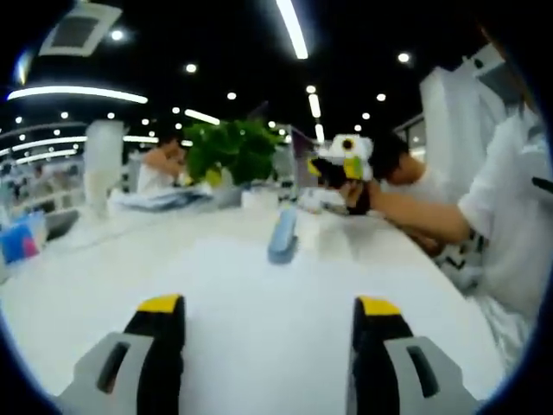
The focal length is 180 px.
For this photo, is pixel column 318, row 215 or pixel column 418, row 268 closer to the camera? pixel column 418, row 268
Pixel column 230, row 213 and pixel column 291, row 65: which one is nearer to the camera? pixel column 230, row 213
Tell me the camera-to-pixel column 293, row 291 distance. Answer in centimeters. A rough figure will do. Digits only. 16
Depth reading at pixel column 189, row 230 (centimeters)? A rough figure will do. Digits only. 30
